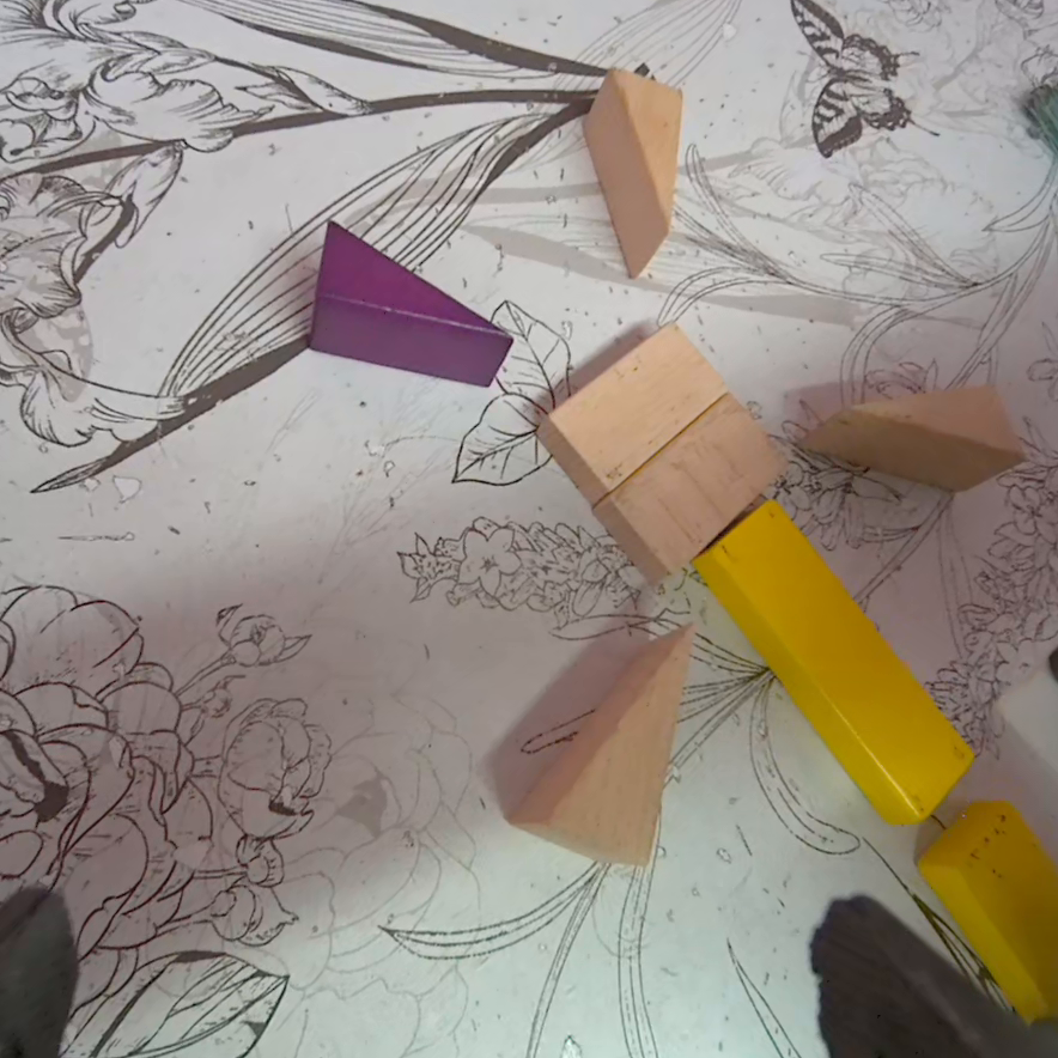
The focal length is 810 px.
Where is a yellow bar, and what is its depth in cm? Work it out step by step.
Pixel: (788, 601)
Edges: (793, 698), (878, 634)
Size in the image = √((878 - 793)² + (698 - 634)²) = 106 px
Actual size ≈ 3.2 cm
Distance from the camera = focal length · actual size / size in the image = 810 · 3.2 / 106 = 24.5 cm
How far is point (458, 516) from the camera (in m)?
0.244
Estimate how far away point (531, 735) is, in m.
0.226
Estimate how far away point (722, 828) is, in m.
0.229
